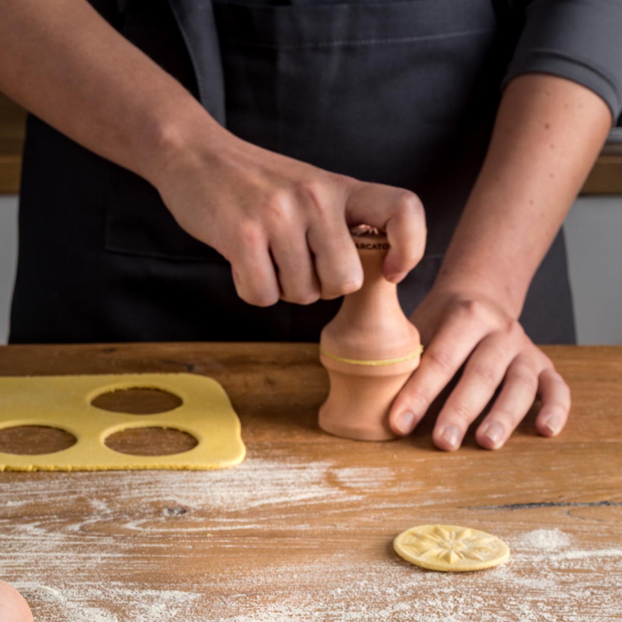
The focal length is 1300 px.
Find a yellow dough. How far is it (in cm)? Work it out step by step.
Pixel: (450, 547)
Endpoints: (393, 543), (509, 552)
Size in pixels = sqrt((509 - 393)^2 + (552 - 543)^2) = 116 px
Physical size: about 5.8 cm
Depth = focal length * physical size / size in pixels = 1300 * 5.8 / 116 = 65.0 cm
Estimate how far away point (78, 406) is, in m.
0.80
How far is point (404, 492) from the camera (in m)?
0.71
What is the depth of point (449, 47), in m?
0.96
